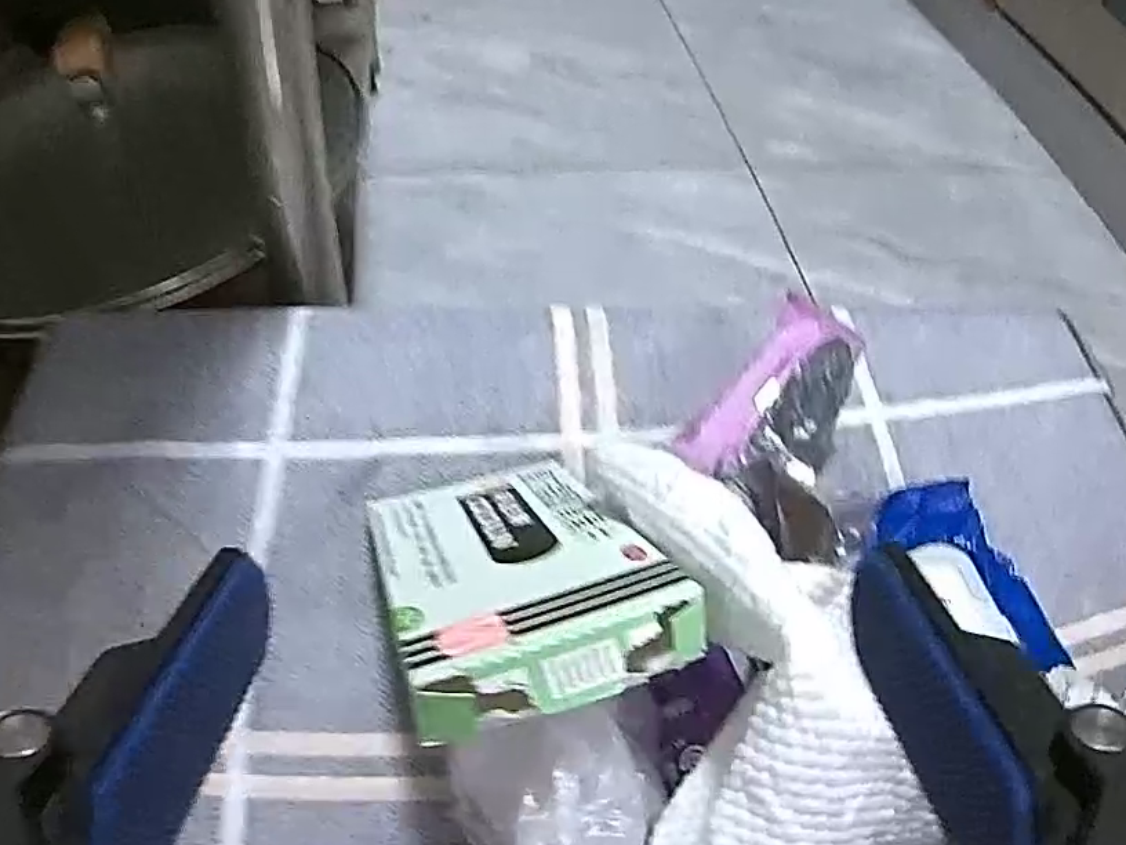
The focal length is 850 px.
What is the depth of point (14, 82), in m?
0.511
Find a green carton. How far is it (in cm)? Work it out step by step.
Position in the image: (530, 602)
Edges: (387, 629), (669, 556)
Size in pixels = √((669 - 387)² + (629 - 556)²) = 291 px
Real size ≈ 7.3 cm
Depth = focal length · real size / size in pixels = 850 · 7.3 / 291 = 21.3 cm
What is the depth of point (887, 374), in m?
0.359
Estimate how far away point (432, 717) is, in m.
0.173
